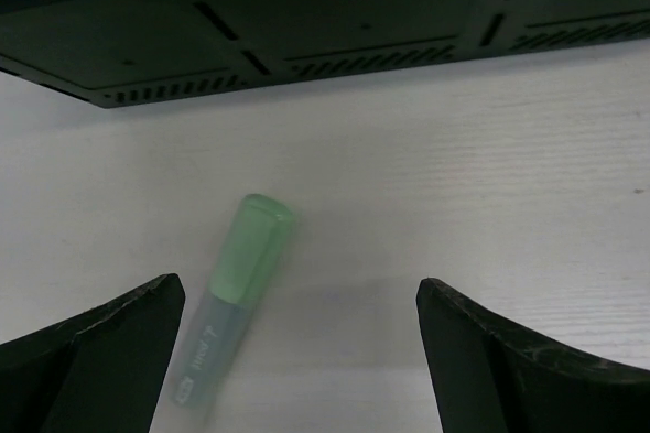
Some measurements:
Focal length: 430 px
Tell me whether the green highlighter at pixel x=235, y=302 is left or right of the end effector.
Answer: left
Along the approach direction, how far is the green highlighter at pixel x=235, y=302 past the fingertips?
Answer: 1.4 centimeters
